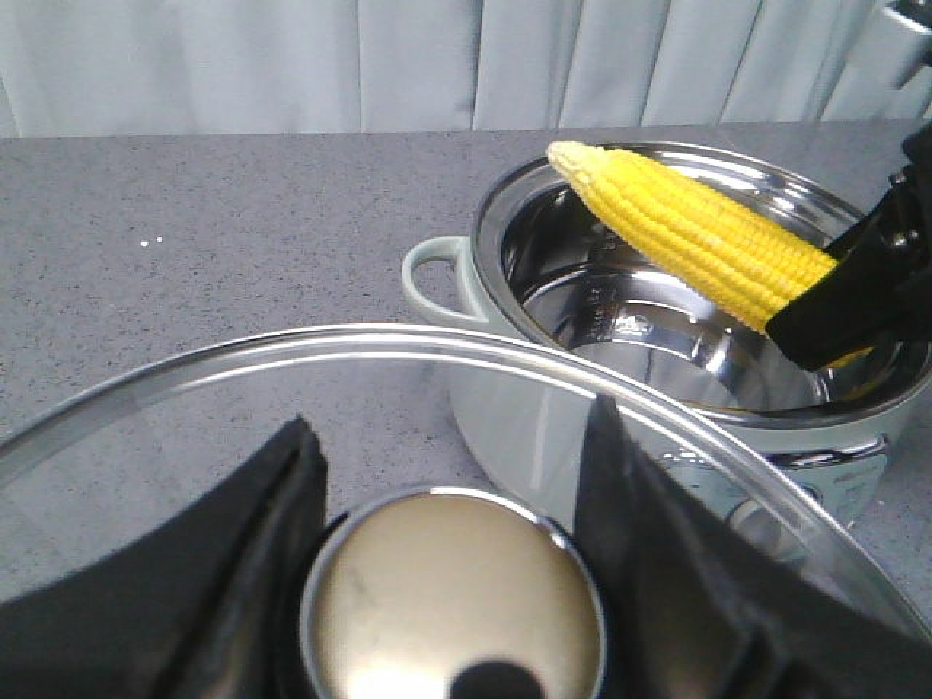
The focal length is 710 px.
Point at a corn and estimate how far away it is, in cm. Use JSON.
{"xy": [739, 258], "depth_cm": 33.5}
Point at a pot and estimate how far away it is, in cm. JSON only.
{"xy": [548, 277], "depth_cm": 45.8}
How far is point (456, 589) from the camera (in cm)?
9.4
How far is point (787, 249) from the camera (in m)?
0.332
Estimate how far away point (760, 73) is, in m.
0.777
